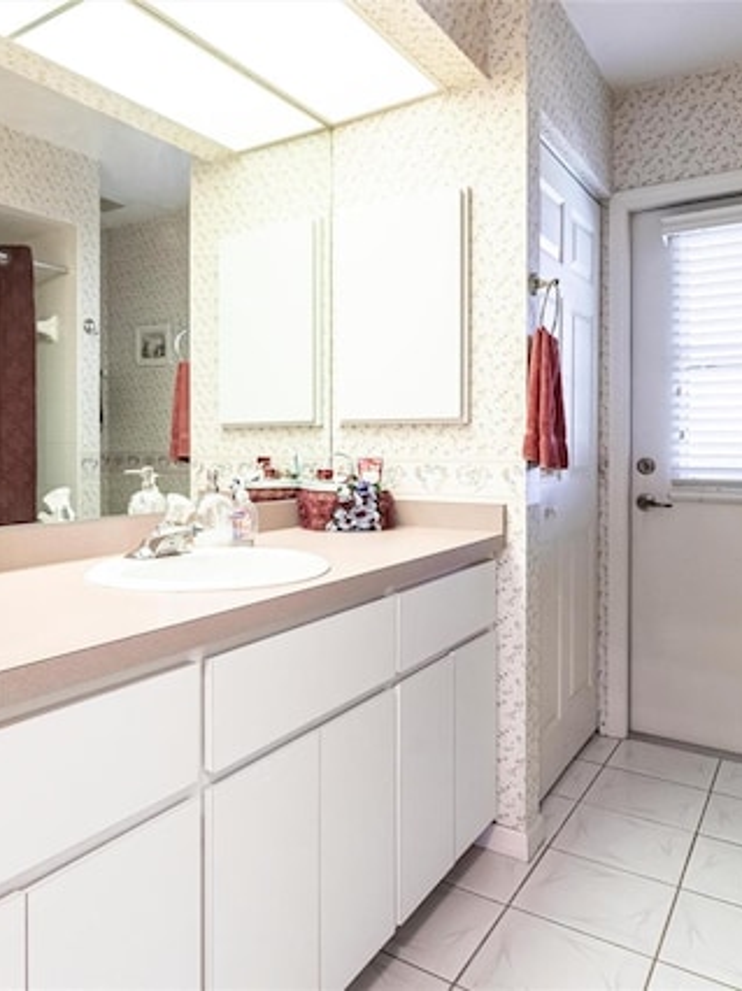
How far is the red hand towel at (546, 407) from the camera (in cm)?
197.5
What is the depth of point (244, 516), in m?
1.804
